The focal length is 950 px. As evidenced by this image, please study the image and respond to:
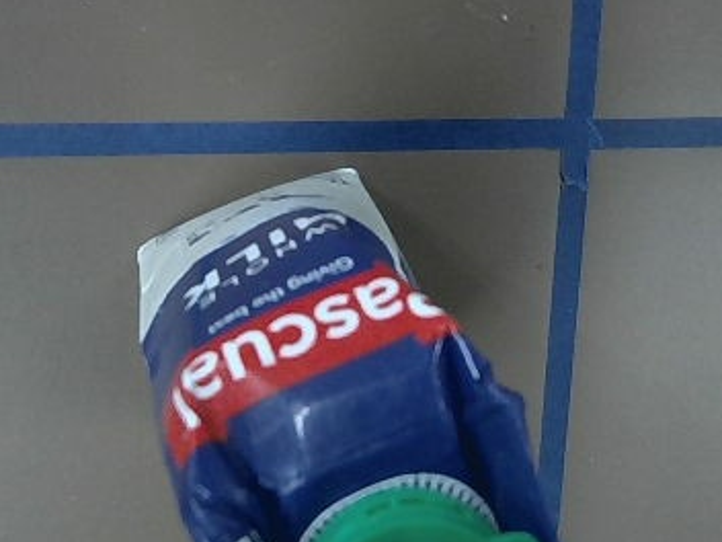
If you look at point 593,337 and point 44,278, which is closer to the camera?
point 44,278

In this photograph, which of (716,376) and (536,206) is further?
(716,376)

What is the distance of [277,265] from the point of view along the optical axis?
165 millimetres

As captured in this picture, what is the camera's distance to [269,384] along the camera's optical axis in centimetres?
14.2

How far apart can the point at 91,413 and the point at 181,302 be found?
147mm

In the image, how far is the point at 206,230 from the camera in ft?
0.773

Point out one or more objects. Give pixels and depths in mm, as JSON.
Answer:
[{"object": "carton", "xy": [327, 393], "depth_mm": 141}]

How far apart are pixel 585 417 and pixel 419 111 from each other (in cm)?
12.8

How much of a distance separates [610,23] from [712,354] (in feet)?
0.414

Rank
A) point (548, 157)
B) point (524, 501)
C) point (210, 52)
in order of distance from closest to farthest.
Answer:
point (524, 501)
point (210, 52)
point (548, 157)

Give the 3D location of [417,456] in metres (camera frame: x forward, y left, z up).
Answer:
(0.139, -0.008, -0.027)

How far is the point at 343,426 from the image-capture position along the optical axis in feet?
0.456

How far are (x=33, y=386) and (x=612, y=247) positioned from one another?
0.200m

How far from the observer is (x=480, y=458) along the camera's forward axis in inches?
5.50

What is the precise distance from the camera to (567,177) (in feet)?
1.050

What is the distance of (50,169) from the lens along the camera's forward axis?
289 mm

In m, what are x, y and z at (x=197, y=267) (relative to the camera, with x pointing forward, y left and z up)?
(0.192, 0.033, 0.001)

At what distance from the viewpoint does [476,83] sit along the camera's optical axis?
0.306 m
